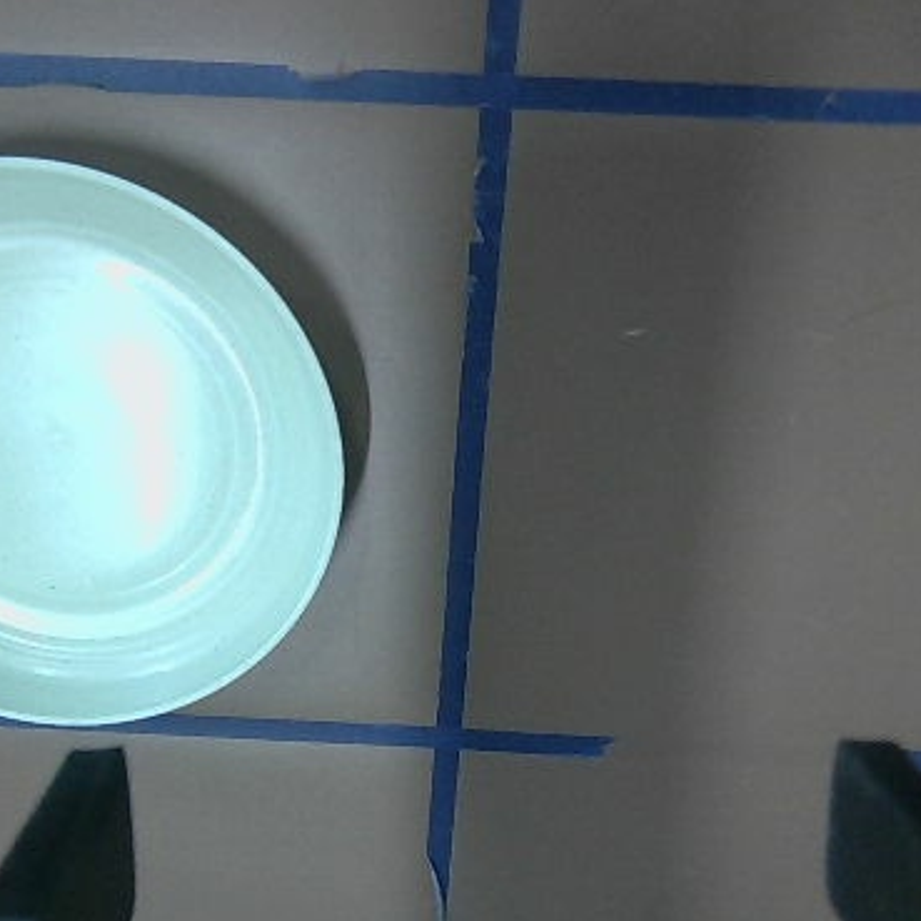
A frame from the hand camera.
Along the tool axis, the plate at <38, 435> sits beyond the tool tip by 23.8 cm.
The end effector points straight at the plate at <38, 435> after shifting 13.7 cm to the left and 0.8 cm up.
